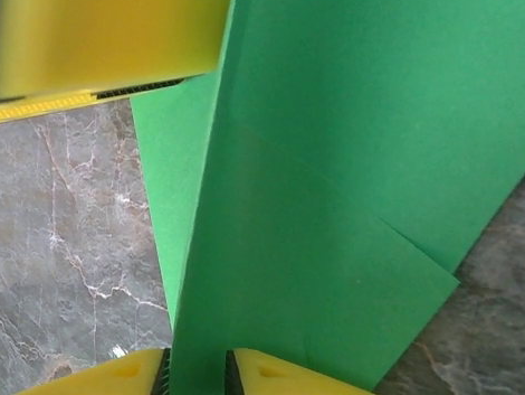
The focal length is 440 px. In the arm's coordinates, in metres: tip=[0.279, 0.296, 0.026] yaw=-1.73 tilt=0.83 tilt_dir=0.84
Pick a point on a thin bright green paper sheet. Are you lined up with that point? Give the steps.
Thin bright green paper sheet: at (371, 116)
Where the gripper would land if lowered vertically: (200, 367)
Offset right in the picture ≈ 0.033 m
Offset up in the picture ≈ 0.051 m
Picture right, in the arm's axes = (cos(yaw), sin(yaw)) = (cos(-1.73), sin(-1.73)) = (-0.159, -0.987)
Picture up, in the arm's axes = (-sin(yaw), cos(yaw)) = (0.987, -0.159)
Move = offset right · picture right + offset up · picture up = 0.033 · (-0.159, -0.987) + 0.051 · (0.987, -0.159) = (0.045, -0.041) m
Target = tip + move = (0.279, 0.296) + (0.045, -0.041) = (0.324, 0.255) m
Distance to move = √(0.045² + (-0.041)²) = 0.061 m
Lined up (within 0.02 m)? 0.061 ≥ 0.02, so no
